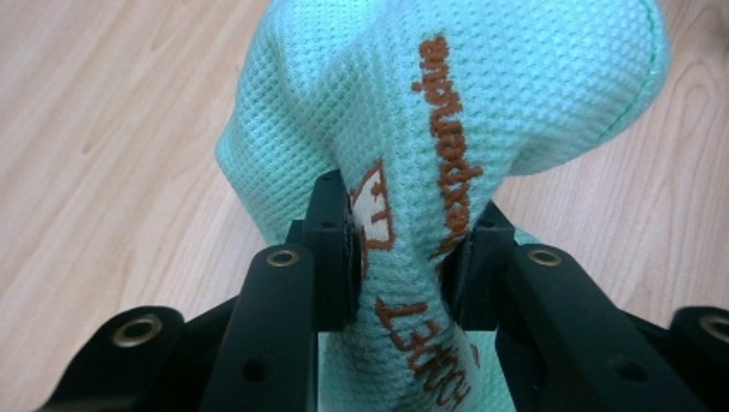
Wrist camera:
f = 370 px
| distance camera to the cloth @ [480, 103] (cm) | 7 |
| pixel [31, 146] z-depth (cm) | 22 |
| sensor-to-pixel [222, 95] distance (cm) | 22 |
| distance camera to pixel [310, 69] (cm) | 9 |
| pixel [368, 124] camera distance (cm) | 8 |
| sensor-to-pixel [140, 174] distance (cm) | 21 |
